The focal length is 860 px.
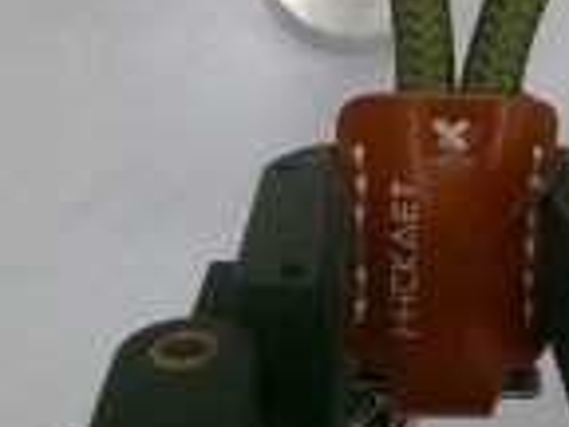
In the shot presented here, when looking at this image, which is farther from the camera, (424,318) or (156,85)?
(156,85)

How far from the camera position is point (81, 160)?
28.5 cm

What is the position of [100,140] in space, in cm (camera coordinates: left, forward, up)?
(5.8, 28.6, 2.3)

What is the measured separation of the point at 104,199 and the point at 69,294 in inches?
1.25

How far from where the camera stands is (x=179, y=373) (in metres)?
0.073

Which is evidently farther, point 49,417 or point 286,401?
point 49,417

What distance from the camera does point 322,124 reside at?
28.8 cm

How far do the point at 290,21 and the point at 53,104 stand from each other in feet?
0.265

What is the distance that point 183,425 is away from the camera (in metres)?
0.067

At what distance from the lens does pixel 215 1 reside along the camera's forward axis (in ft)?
0.960

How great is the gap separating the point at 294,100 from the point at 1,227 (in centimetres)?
10.1

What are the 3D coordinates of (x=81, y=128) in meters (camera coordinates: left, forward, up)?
(0.064, 0.286, 0.027)

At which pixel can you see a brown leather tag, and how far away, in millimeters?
(444, 243), 97 millimeters

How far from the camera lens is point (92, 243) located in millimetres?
281

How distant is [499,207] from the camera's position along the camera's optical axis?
0.096 metres

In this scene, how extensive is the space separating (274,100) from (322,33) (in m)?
0.027

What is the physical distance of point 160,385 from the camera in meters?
0.072

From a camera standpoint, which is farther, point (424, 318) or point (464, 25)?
point (464, 25)
